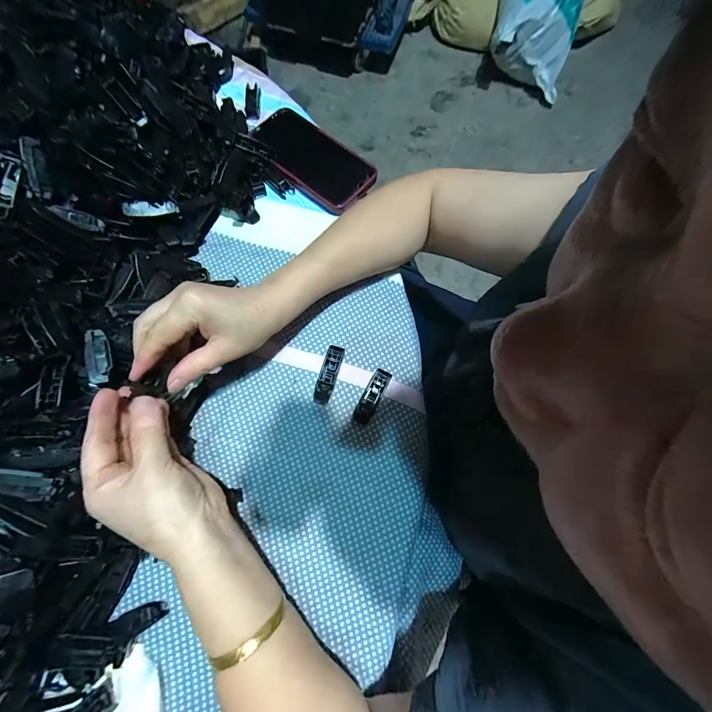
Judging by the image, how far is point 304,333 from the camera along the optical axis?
0.337m

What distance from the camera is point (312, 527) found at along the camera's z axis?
28.9 cm

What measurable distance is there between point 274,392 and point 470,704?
26.2cm

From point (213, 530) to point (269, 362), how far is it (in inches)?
6.25

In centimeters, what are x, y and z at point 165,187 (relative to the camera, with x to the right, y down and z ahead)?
(-18.8, -16.6, 31.6)

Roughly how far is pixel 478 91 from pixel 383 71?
0.539 metres

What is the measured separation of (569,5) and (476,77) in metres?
0.395

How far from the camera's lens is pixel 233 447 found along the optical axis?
1.002 feet

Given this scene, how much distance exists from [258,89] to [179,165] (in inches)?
7.98

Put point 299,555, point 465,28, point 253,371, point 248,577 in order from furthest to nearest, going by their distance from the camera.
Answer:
1. point 465,28
2. point 253,371
3. point 299,555
4. point 248,577

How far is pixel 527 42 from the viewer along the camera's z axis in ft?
4.512

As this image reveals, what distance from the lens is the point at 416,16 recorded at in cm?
160.9

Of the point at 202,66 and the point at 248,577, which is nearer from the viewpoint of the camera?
the point at 248,577

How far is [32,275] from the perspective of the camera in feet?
0.926

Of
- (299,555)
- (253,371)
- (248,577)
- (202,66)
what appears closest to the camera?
(248,577)

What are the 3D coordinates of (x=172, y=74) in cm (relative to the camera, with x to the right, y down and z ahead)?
(-21.1, -32.4, 37.0)

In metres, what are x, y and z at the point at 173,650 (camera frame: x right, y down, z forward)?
(-0.151, 0.243, 0.266)

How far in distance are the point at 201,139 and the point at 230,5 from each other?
2373 millimetres

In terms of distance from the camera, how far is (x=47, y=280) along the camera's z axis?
28.8 cm

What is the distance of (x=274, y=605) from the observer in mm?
229

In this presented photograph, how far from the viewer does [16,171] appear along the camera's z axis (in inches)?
10.87

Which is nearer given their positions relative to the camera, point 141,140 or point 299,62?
point 141,140

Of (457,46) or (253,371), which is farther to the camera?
(457,46)
